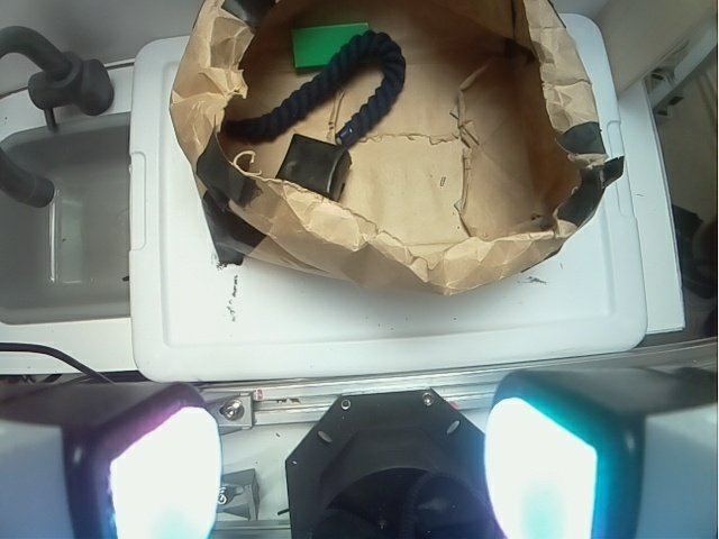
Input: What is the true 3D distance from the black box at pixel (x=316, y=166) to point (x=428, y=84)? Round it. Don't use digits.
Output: Twelve centimetres.
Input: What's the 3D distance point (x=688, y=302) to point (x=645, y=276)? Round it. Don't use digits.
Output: Five centimetres.
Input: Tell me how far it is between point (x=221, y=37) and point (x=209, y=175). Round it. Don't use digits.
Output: Nine centimetres.
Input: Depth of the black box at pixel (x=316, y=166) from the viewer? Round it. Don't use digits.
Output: Twenty-seven centimetres.
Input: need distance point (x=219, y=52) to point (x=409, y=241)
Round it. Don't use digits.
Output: Eighteen centimetres.
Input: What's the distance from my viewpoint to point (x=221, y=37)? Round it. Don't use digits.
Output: Twenty centimetres.
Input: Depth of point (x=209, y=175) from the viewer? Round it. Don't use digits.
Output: Eighteen centimetres.
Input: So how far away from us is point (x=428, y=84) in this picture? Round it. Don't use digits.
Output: Thirty centimetres.
